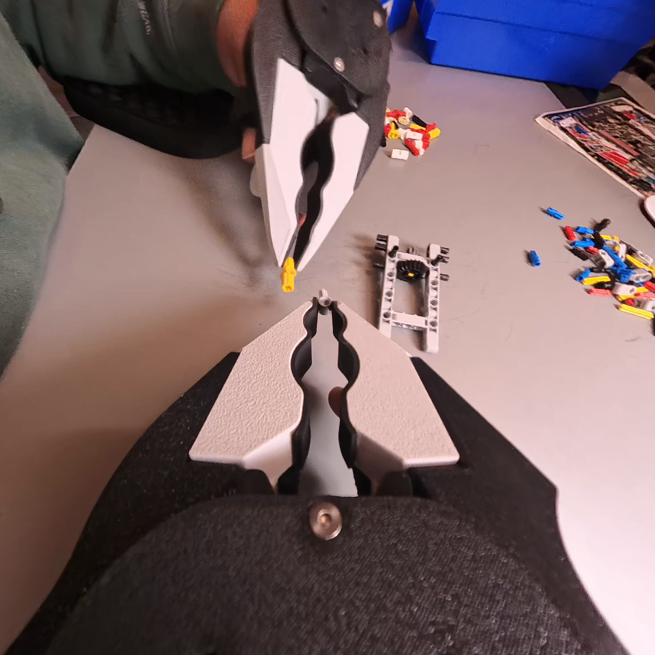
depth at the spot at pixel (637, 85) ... 43.6 cm.
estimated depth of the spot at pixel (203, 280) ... 19.4 cm.
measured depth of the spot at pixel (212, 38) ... 19.2 cm.
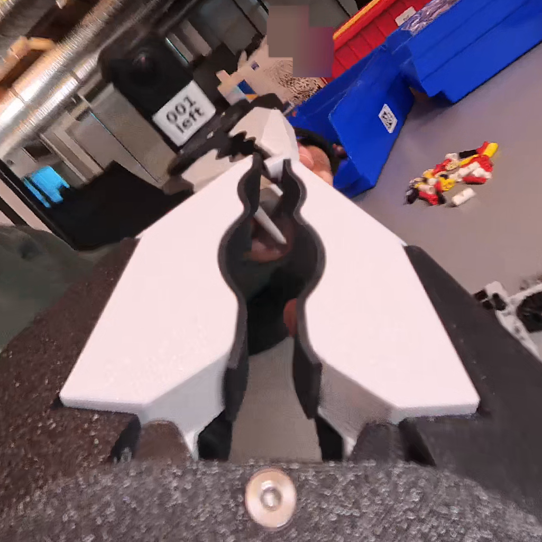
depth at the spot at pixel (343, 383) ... 7.2 cm.
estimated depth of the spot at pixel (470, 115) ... 45.7 cm.
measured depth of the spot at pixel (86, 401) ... 6.8 cm.
